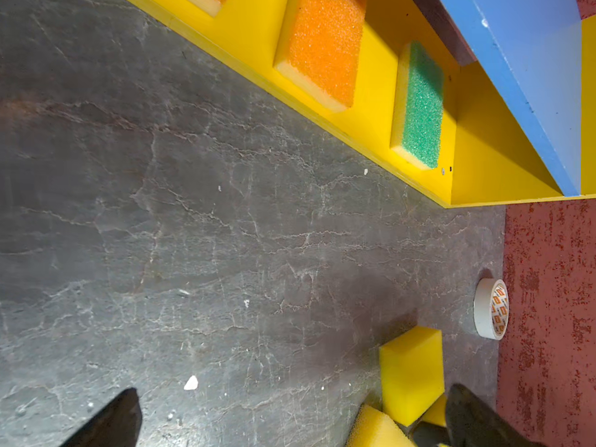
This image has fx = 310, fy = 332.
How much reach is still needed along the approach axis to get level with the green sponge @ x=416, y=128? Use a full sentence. The approach depth from the fingertips to the green sponge @ x=416, y=128 is about 0.278m.
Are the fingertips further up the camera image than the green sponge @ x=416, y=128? No.
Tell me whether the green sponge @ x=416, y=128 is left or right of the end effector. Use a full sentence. To bring the tool in line with the green sponge @ x=416, y=128, nudge it right.
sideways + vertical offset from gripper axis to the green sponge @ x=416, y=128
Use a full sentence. Aligning the claw with the green sponge @ x=416, y=128 in the end effector's frame takes 0.137m right and 0.029m up.
